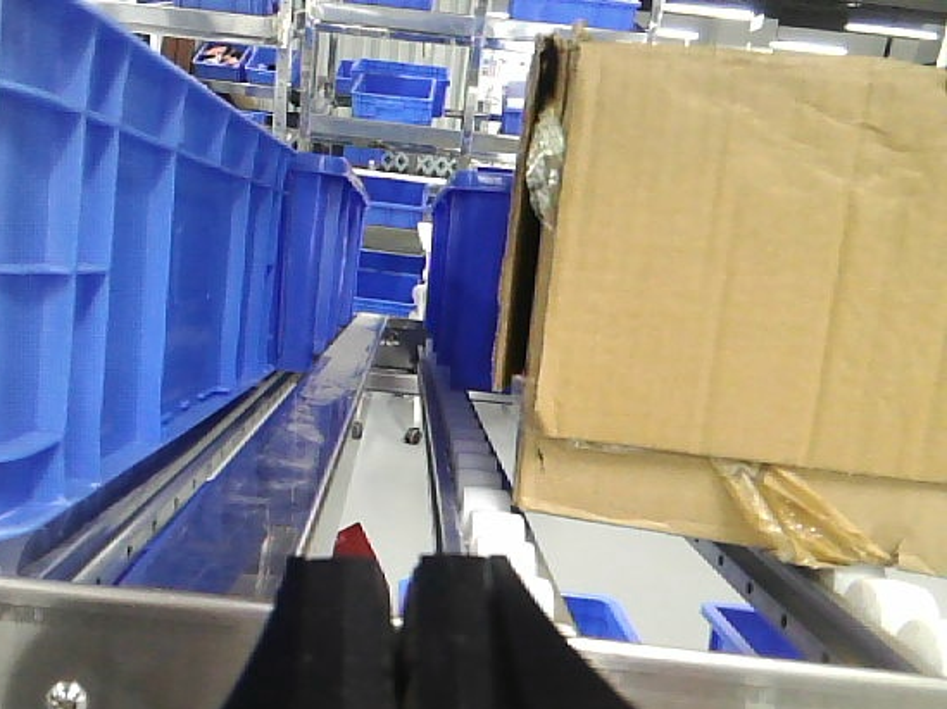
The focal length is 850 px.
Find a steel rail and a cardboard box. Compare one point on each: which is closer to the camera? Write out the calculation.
Steel rail: pixel (50, 690), depth ≈ 18.1 cm
Cardboard box: pixel (739, 257), depth ≈ 32.6 cm
Compare the depths: 18.1 < 32.6
Closer: steel rail
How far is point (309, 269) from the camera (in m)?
0.644
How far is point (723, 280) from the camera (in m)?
0.328
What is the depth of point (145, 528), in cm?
31.9
